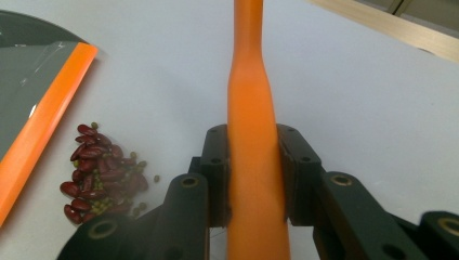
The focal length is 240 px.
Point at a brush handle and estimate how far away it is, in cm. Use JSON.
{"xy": [249, 98], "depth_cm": 10.9}
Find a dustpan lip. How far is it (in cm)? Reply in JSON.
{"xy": [43, 114], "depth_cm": 17.7}
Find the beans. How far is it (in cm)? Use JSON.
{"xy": [101, 174], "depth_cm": 16.1}
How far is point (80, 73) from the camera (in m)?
0.21
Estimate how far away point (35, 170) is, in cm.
16.6
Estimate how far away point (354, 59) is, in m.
0.26
